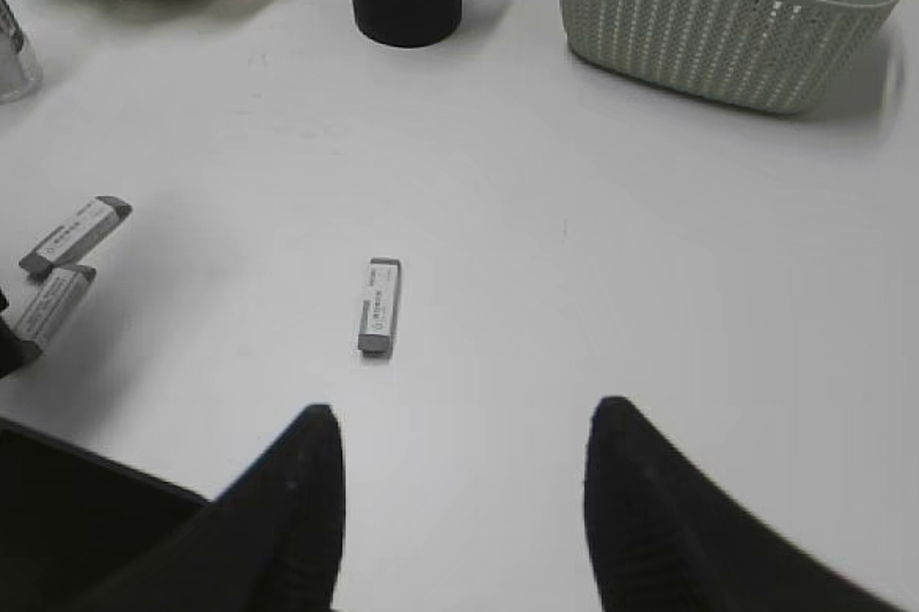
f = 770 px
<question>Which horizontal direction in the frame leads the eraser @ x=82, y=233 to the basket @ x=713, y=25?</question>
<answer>Right</answer>
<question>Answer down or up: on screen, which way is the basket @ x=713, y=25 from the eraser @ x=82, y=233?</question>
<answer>Up</answer>
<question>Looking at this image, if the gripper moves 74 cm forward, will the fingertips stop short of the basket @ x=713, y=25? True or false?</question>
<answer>False</answer>
